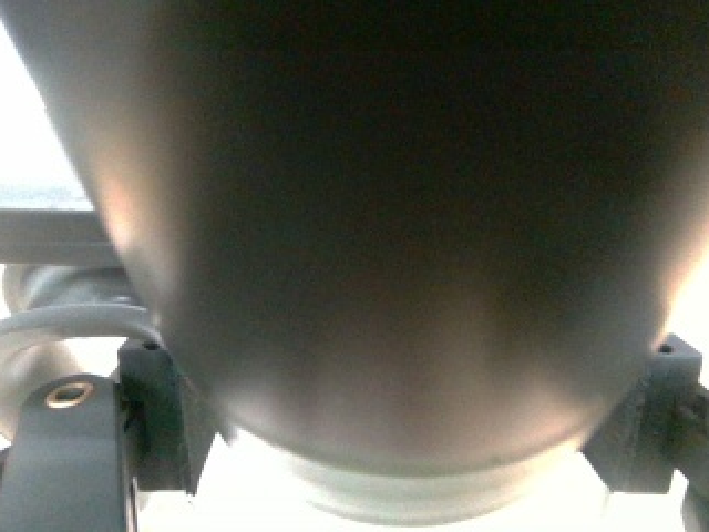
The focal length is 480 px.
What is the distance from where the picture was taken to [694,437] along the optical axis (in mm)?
70

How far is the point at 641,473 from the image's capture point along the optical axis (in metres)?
0.078

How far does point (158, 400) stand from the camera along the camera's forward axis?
0.074 m

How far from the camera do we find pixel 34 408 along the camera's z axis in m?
0.064

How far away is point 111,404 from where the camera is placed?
6.6cm

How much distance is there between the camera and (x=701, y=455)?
0.226 ft

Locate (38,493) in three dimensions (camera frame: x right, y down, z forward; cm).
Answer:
(-3.6, 2.6, 5.2)

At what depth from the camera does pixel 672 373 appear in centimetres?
7.2

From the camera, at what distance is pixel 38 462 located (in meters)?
0.056

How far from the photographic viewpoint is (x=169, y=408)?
0.244 feet
